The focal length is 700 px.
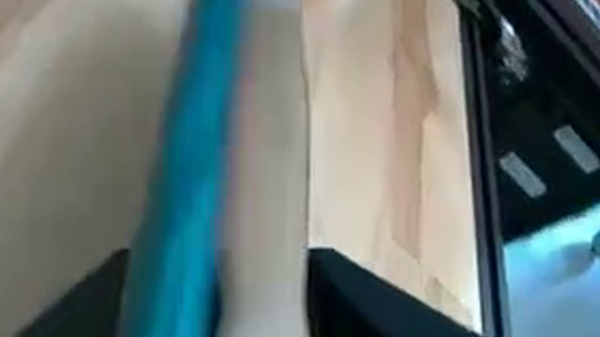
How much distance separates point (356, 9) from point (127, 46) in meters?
0.163

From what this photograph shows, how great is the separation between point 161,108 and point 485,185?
0.195 m

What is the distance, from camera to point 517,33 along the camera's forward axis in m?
0.520

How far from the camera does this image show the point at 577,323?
222.8cm

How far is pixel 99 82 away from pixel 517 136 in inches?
17.35

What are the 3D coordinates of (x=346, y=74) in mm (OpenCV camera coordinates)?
(17, -39, 293)

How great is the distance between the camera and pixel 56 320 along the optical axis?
7.4 centimetres

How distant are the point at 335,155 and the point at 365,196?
0.70 inches

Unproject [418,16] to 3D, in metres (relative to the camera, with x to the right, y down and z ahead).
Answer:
(0.062, -0.083, 0.394)

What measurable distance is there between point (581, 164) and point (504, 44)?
116 millimetres

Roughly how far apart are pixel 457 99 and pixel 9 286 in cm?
28.3

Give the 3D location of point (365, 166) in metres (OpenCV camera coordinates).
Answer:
(0.023, -0.001, 0.266)

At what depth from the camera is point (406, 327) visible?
3.21 inches

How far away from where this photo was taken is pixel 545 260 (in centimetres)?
228.8

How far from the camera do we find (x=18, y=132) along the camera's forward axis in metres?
0.150

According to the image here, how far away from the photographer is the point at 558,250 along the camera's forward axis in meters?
2.407

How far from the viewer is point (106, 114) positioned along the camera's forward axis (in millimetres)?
174

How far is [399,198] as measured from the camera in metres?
0.273
